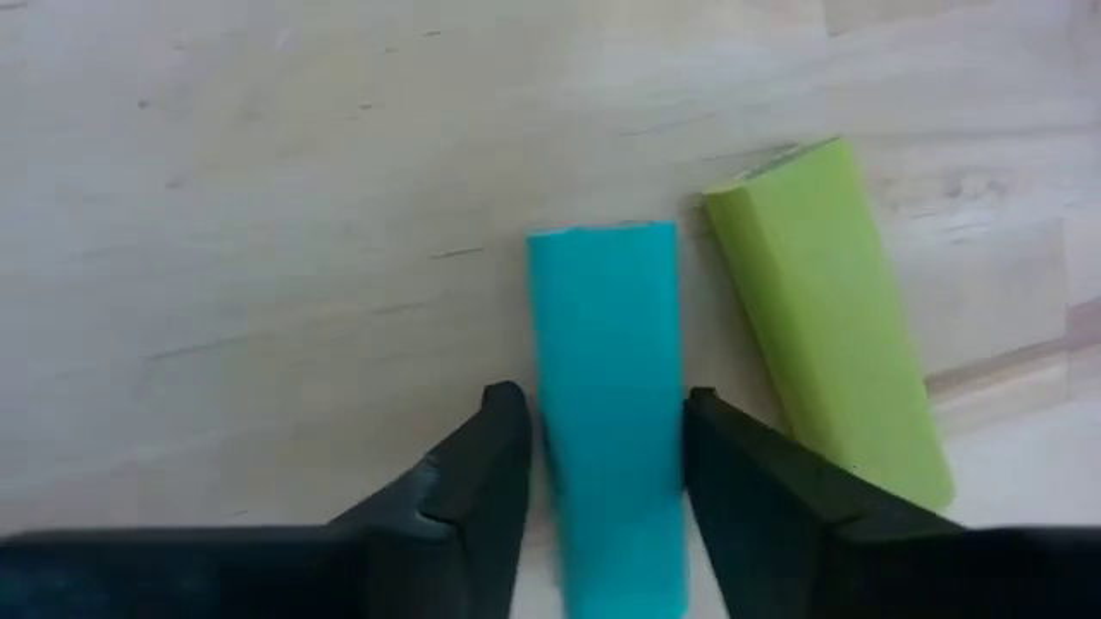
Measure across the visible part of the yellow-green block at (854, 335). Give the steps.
Actual span ≈ 2.4 cm
Edge pixels: (768, 369), (905, 317)
Span in the image = √((905 − 768)² + (369 − 317)²) = 147 px
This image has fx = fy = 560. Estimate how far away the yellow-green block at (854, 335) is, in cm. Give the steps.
Depth = focal length × actual span / span in the image = 560 × 2.4 / 147 = 9.1 cm
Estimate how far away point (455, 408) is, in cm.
10.2
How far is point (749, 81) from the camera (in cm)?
9.6
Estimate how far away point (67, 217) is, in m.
0.09
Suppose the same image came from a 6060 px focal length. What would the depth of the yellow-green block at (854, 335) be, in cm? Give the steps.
Depth = focal length × actual span / span in the image = 6060 × 2.4 / 147 = 98.9 cm
